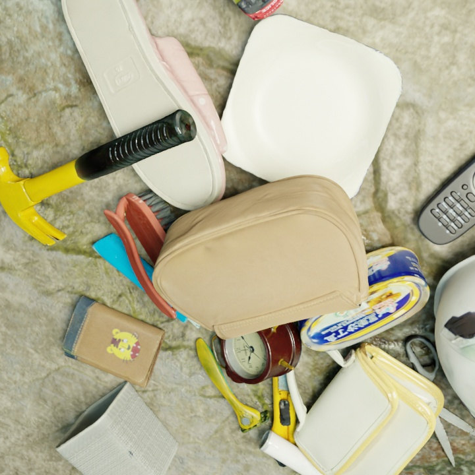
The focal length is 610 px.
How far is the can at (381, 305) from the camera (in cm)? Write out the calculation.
Edges: (299, 333), (421, 272)
Physical span across the line of sight ≈ 14.6 cm
Apparent span = sqrt((421 - 299)^2 + (333 - 272)^2) = 136 px
Distance = focal length * physical span / apparent span = 610 * 14.6 / 136 = 65.5 cm
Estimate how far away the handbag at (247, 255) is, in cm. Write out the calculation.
Edges: (152, 284), (361, 234)
Physical span across the line of sight ≈ 21.1 cm
Apparent span = sqrt((361 - 152)^2 + (284 - 234)^2) = 215 px
Distance = focal length * physical span / apparent span = 610 * 21.1 / 215 = 59.9 cm
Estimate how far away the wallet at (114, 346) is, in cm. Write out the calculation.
Edges: (69, 323), (156, 359)
Physical span across the line of sight ≈ 11.9 cm
Apparent span = sqrt((156 - 69)^2 + (359 - 323)^2) = 94 px
Distance = focal length * physical span / apparent span = 610 * 11.9 / 94 = 77.2 cm
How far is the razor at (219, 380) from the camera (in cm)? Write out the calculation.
Edges: (199, 337), (255, 427)
Physical span across the line of sight ≈ 13.0 cm
Apparent span = sqrt((255 - 199)^2 + (427 - 337)^2) = 106 px
Distance = focal length * physical span / apparent span = 610 * 13.0 / 106 = 74.8 cm
